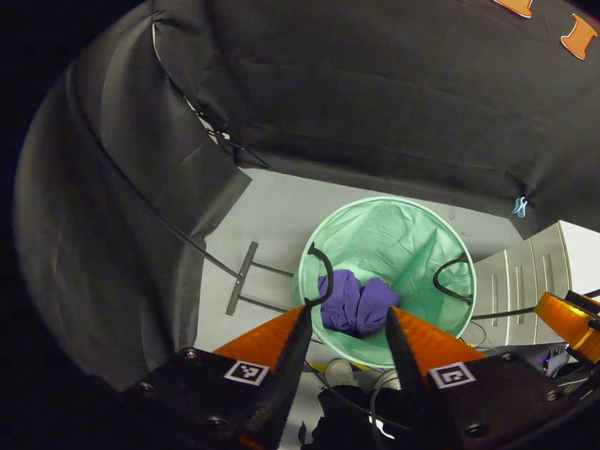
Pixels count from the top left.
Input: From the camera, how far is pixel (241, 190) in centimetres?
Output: Depth: 99.2 centimetres.
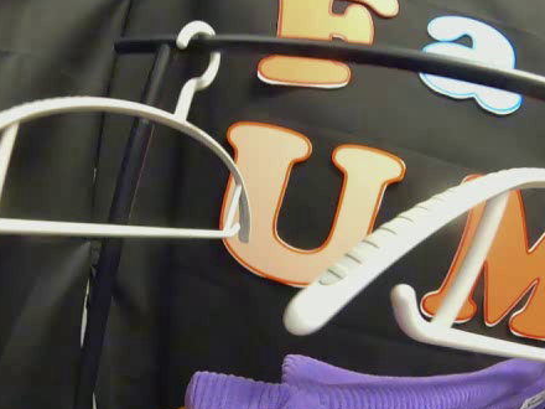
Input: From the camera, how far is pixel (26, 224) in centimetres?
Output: Depth: 17.5 centimetres.
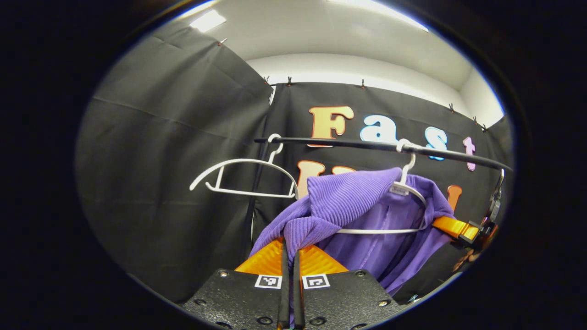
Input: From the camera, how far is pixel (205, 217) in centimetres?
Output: Depth: 56.4 centimetres.
